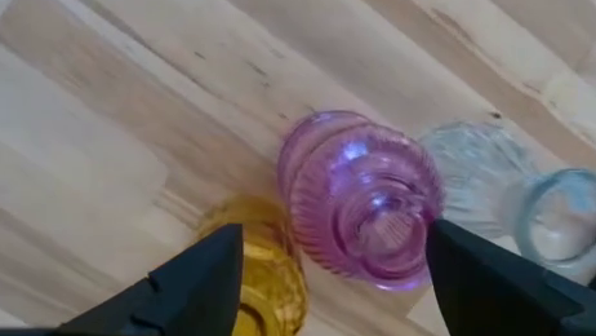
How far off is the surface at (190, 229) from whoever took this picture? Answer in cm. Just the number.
25

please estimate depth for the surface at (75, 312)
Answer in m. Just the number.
0.25

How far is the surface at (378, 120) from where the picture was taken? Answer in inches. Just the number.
10

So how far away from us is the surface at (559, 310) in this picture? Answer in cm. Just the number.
6

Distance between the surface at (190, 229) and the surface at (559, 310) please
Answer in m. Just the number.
0.21

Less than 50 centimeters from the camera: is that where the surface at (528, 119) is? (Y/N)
Y.

